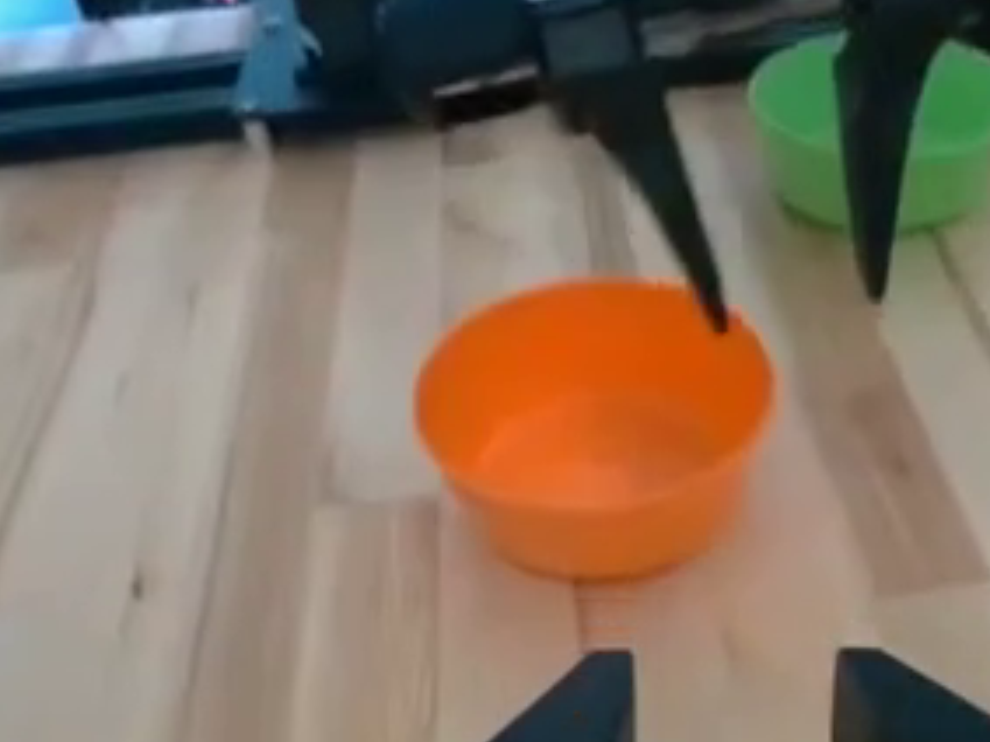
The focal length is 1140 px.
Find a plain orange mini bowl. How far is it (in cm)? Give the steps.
Location: (596, 407)
Edges: (421, 428), (760, 428)
Size in the image = 760 - 421 = 339 px
Physical size ≈ 11.5 cm
Distance = focal length × physical size / size in the image = 1140 × 11.5 / 339 = 38.7 cm
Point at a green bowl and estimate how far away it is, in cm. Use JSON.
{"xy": [967, 103], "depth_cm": 52.9}
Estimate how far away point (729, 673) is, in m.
0.343
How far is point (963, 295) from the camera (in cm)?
47.3
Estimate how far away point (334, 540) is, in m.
0.391
